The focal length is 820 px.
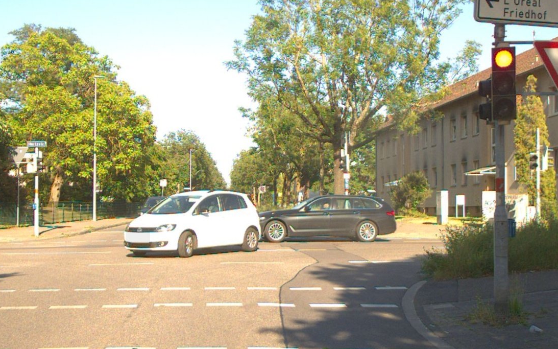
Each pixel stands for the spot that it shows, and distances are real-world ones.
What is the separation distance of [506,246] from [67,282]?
7.60m

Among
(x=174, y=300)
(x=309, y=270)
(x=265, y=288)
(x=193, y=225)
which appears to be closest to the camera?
(x=174, y=300)

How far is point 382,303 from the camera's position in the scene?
37.8 ft

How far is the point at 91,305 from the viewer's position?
37.2 feet

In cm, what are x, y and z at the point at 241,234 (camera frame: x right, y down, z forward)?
(-98, 152, 2170)

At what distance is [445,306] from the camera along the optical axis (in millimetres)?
11123

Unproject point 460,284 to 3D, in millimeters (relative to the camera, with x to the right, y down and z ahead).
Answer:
(2898, 1670, 13238)

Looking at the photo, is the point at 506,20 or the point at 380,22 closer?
the point at 506,20

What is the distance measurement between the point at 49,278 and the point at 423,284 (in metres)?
6.70

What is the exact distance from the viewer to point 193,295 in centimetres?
1213

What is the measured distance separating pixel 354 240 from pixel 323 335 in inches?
723

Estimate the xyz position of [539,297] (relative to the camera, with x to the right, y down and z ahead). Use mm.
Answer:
(3453, 1552, 10991)

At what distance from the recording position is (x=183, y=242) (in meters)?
20.0

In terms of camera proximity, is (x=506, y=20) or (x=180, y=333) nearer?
(x=180, y=333)

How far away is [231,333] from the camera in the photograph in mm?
8995

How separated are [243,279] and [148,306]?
3.61 m

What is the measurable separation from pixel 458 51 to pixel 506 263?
24331 mm

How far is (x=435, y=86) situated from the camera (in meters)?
42.0

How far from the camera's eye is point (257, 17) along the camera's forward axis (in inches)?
1536

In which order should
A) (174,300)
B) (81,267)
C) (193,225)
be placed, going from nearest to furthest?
(174,300) < (81,267) < (193,225)

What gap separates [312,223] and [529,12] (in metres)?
16.9

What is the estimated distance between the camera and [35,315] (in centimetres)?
1044

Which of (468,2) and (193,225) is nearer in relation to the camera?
(468,2)
